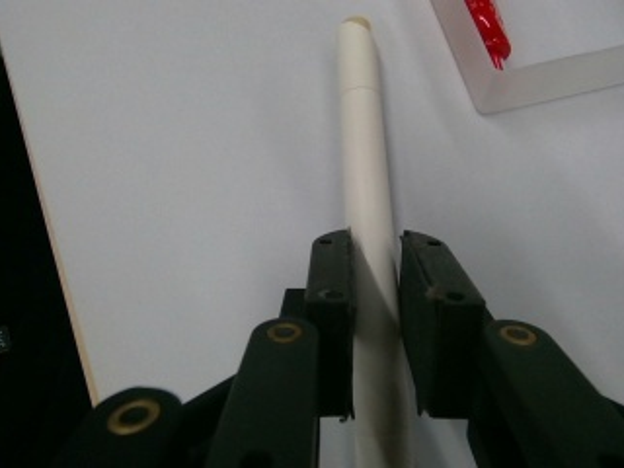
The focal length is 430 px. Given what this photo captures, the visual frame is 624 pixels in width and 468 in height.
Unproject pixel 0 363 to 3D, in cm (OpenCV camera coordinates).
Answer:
(-16.6, 6.9, 23.4)

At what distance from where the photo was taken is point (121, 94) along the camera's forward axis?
0.479ft

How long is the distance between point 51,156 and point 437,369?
0.136 meters

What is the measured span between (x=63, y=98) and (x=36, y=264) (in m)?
0.143

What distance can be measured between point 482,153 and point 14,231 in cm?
26.4

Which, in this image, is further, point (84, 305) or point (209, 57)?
point (209, 57)

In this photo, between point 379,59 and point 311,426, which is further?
point 379,59

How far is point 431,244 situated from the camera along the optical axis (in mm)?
88

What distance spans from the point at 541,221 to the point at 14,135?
0.309 m

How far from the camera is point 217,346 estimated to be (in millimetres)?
115

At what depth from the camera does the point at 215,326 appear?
0.117 meters

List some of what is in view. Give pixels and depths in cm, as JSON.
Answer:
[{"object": "slim white plastic pen", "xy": [365, 166], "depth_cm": 9.7}]

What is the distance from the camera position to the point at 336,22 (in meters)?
0.146

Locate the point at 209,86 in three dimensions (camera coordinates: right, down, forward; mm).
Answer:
(-34, -49, 143)

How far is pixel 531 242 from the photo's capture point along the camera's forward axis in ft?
0.371

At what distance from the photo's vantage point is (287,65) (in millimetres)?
142

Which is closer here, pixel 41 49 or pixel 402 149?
pixel 402 149

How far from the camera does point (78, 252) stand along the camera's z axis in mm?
128
